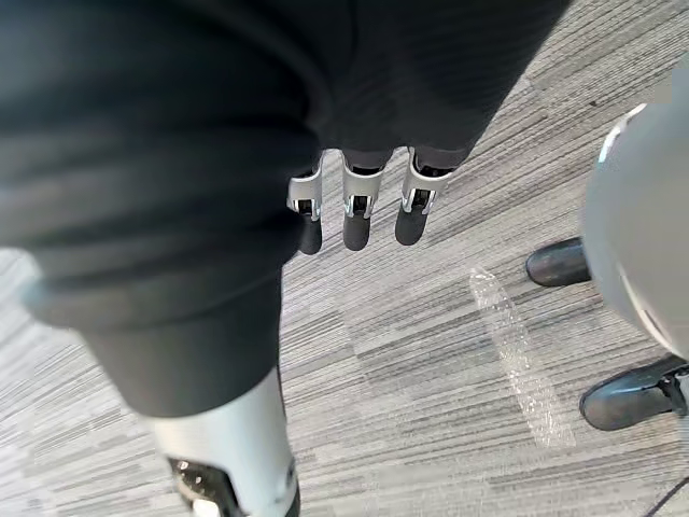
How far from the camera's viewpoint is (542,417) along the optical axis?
53.2cm

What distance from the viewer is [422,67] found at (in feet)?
0.220

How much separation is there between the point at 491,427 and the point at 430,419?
104 mm

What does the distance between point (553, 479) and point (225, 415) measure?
676 millimetres

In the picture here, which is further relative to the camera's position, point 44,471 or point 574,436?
point 44,471

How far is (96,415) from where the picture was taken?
1.114 metres

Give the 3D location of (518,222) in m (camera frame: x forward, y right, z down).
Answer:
(0.542, 0.299, -0.081)

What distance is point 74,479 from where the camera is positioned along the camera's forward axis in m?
1.199

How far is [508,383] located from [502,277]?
180 mm

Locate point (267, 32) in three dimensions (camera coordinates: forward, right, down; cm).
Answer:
(4.6, -1.0, -3.3)

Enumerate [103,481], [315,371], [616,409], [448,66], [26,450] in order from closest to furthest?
[448,66]
[616,409]
[315,371]
[103,481]
[26,450]

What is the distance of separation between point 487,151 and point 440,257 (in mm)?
195

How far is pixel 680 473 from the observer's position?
17.93 inches

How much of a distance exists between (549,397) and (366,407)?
325 millimetres

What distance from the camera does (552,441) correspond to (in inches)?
20.75

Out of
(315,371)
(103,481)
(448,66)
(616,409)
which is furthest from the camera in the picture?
(103,481)

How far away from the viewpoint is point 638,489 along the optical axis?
1.569 ft

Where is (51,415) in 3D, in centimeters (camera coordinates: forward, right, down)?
(125.6, -111.7, 56.0)

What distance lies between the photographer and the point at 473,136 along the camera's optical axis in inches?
4.01

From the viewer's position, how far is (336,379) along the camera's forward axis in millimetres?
697

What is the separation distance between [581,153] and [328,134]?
22.94 inches

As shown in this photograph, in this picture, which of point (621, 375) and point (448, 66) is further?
point (621, 375)

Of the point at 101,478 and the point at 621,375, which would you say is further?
the point at 101,478
